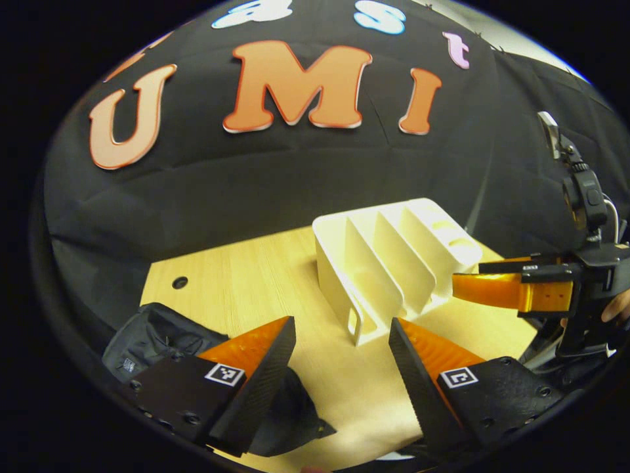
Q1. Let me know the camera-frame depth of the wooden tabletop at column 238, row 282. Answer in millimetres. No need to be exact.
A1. 524

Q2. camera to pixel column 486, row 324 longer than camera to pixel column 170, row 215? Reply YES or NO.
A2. NO.

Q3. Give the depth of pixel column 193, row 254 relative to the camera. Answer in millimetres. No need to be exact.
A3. 636

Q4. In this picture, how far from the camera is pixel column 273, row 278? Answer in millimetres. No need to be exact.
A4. 536

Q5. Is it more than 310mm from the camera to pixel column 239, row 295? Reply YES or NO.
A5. YES.

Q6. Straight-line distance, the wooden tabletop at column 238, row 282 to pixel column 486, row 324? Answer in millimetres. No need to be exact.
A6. 650

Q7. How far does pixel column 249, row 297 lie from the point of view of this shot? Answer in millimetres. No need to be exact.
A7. 481

